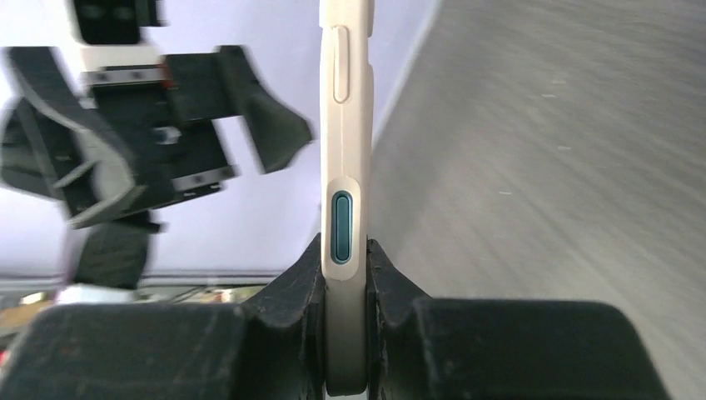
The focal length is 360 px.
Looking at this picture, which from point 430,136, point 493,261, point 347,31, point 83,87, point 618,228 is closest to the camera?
point 347,31

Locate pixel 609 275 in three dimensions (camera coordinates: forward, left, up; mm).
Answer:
(278, -199, -58)

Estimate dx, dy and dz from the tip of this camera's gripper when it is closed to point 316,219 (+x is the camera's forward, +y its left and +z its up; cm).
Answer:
(63.9, 8.1, -2.3)

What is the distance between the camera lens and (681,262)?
0.793 ft

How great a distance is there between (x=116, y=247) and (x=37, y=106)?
0.498 ft

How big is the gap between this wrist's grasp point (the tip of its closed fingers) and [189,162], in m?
0.16

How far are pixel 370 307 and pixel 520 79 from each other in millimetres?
359

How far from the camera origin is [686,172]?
24.4 centimetres

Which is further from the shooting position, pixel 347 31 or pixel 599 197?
pixel 599 197

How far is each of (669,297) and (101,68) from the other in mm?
408

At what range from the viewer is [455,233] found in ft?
1.40

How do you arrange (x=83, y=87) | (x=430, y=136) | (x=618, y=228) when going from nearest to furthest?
(x=83, y=87) → (x=618, y=228) → (x=430, y=136)

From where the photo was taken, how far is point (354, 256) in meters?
0.09

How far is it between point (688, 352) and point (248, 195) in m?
0.64

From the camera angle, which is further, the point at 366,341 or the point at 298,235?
the point at 298,235

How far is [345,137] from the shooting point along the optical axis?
0.286ft

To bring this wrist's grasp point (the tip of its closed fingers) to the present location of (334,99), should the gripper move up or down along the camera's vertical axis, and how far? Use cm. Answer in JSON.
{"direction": "up", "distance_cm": 4.1}

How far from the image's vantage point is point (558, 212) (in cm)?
32.0

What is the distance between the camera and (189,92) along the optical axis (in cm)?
25.1

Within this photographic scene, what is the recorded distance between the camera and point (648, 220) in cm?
26.0

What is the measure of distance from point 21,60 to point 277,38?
399 mm

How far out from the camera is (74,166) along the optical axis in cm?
19.3

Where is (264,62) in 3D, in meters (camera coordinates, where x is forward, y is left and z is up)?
(0.554, 0.140, 0.215)

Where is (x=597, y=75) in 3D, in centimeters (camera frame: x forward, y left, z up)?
(30.0, -20.4, 10.6)

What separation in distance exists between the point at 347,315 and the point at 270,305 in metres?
0.02

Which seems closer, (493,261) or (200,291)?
(493,261)

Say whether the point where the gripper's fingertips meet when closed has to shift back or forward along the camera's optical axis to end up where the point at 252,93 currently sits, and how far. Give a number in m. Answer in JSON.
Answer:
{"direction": "forward", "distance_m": 0.089}
